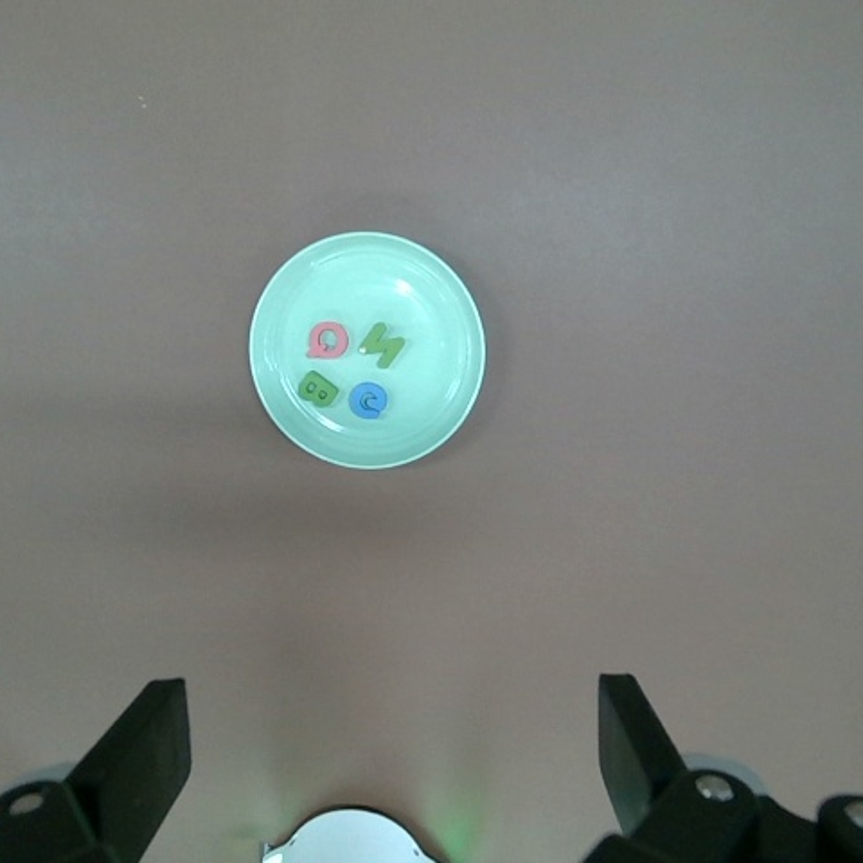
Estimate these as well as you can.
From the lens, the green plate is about 0.602 m away.
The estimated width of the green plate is 0.197 m.
